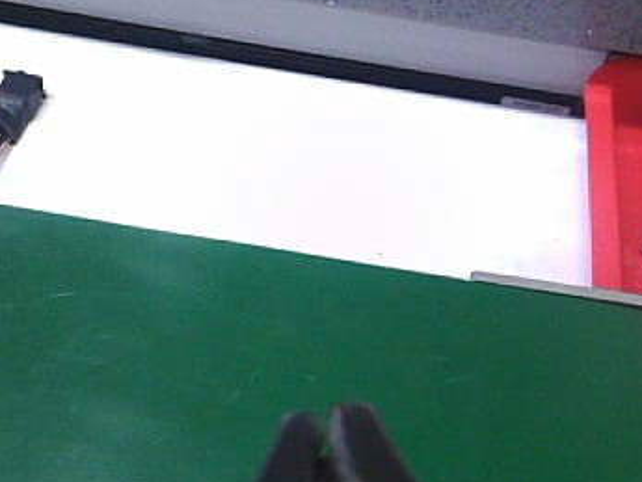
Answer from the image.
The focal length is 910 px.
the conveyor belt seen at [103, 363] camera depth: 0.32 metres
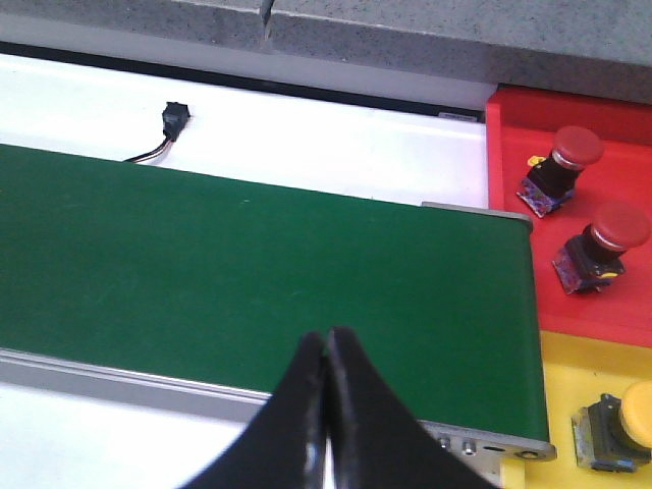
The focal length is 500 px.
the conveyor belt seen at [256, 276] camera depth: 0.32 metres
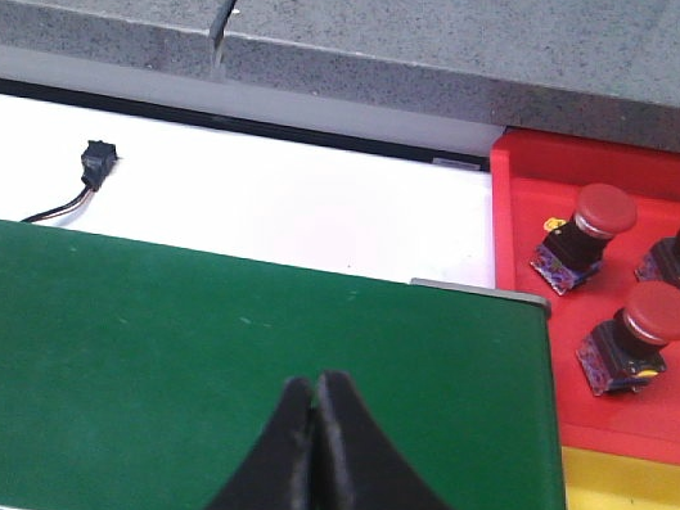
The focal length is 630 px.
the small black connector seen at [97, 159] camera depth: 0.46 metres
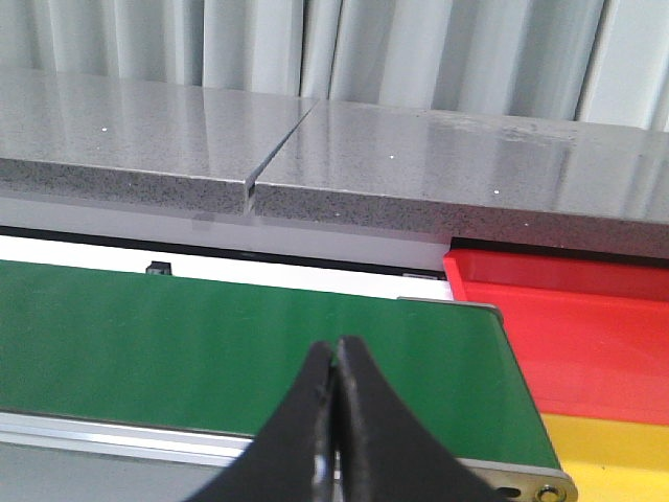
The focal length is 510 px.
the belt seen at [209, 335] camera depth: 0.33 metres
